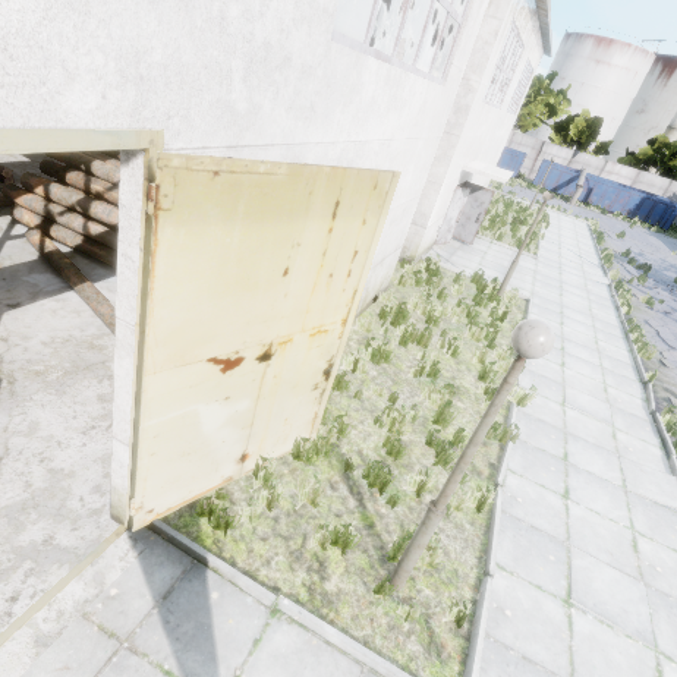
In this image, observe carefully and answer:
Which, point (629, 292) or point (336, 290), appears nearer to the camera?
point (336, 290)

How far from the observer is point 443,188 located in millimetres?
14248

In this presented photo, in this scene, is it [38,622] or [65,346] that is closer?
[38,622]

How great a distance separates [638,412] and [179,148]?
36.3 ft

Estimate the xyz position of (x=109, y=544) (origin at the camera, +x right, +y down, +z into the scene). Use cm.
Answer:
(-233, 210, 466)

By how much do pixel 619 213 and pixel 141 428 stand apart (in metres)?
46.5

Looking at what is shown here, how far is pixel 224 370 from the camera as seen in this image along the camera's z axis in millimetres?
4567

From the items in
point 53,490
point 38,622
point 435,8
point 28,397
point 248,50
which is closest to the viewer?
point 248,50

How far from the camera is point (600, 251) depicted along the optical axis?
2497 cm

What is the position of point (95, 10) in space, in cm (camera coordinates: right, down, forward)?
(-123, -165, 238)

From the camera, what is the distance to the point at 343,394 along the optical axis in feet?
26.8

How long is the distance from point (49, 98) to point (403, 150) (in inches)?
281

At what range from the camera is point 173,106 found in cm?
312

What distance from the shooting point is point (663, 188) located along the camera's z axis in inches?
1793

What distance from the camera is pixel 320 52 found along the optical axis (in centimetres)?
454

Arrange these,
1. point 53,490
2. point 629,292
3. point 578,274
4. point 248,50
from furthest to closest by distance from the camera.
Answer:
point 578,274 > point 629,292 > point 53,490 > point 248,50

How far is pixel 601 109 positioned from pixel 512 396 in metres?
77.3

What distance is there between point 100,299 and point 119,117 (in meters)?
5.90

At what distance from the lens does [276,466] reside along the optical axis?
6.32m

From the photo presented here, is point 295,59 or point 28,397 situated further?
point 28,397

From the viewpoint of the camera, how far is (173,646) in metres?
4.14

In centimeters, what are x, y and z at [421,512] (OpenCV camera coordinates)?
(111, 236, 633)

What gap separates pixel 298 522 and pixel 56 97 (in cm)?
486
